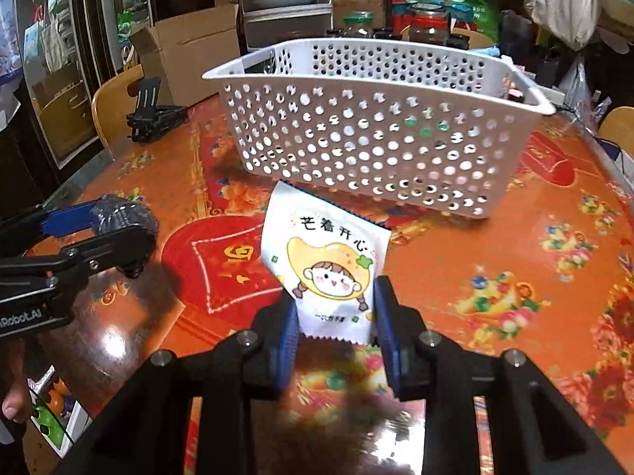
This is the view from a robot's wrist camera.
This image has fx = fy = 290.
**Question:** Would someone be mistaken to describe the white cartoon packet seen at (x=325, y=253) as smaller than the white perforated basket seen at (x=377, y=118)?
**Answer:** no

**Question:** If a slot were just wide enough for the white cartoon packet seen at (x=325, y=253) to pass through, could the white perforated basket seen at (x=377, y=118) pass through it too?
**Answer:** no

